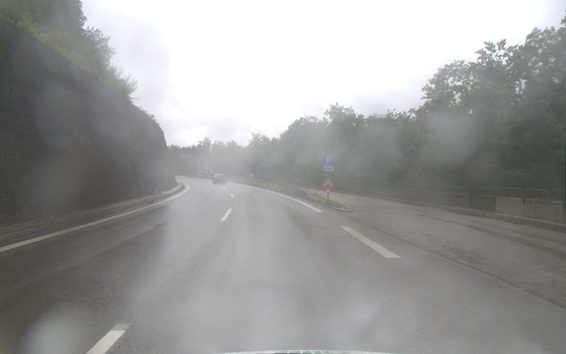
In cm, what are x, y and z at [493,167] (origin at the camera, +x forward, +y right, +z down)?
(3131, 1352, -44)

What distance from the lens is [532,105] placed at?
28594 mm

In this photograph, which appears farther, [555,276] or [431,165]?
[431,165]

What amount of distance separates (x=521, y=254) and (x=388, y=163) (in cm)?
4661

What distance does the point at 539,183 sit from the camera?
108 ft

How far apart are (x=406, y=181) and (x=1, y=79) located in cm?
3784

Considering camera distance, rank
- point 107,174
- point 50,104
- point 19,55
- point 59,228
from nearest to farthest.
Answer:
point 59,228
point 19,55
point 50,104
point 107,174

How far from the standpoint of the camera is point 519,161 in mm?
30648

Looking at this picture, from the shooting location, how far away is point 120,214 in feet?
60.3

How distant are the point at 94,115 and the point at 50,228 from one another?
10.6 metres

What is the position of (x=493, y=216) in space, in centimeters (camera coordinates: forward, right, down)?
(2103, 908, 179)

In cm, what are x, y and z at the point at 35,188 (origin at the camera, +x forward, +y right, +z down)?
(1500, -795, 44)

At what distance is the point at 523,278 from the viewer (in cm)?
733

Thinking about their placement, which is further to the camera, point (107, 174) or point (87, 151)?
point (107, 174)

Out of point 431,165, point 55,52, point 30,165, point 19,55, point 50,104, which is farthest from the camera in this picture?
point 431,165

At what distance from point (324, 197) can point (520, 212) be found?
10175mm

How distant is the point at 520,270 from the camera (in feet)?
26.3

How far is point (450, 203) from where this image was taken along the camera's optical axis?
2845 centimetres

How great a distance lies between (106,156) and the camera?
22588mm

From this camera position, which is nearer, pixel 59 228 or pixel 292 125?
pixel 59 228

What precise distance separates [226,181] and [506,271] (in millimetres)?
66574

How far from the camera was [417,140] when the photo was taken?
5222cm

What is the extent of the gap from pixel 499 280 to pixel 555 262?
110 inches
